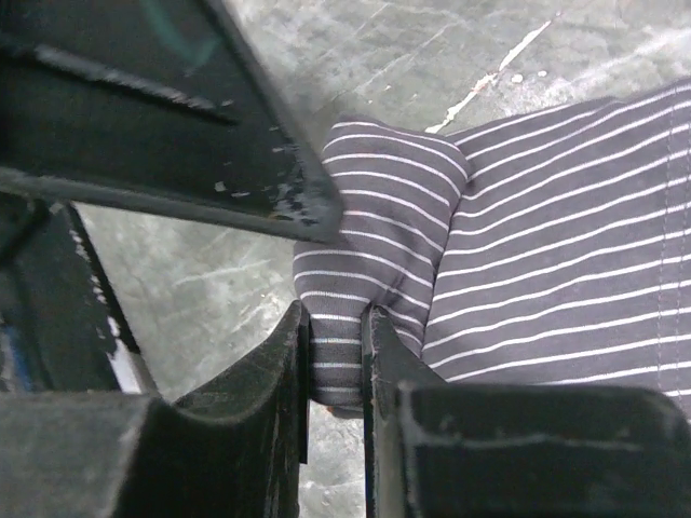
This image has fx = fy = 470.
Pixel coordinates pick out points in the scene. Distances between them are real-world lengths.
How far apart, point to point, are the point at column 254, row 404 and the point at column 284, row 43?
203 millimeters.

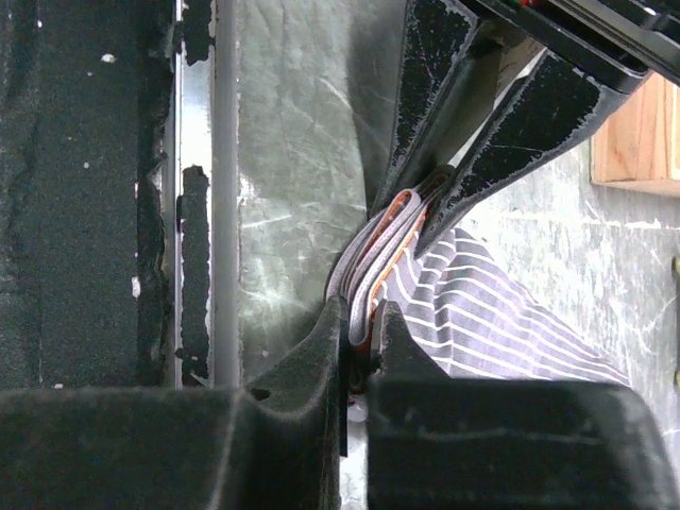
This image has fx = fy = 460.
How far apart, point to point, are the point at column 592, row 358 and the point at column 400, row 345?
221 millimeters.

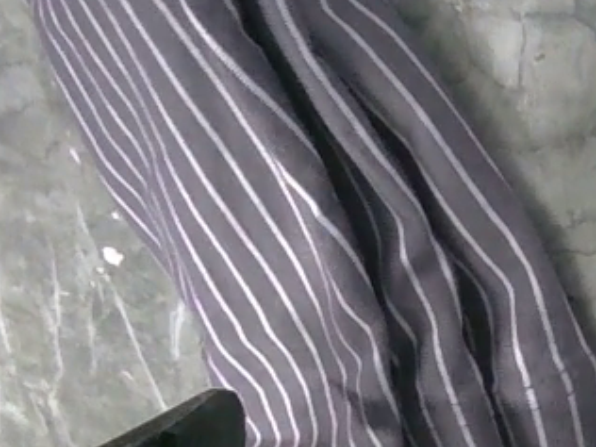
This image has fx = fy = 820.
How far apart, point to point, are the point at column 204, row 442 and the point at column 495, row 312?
53 millimeters.

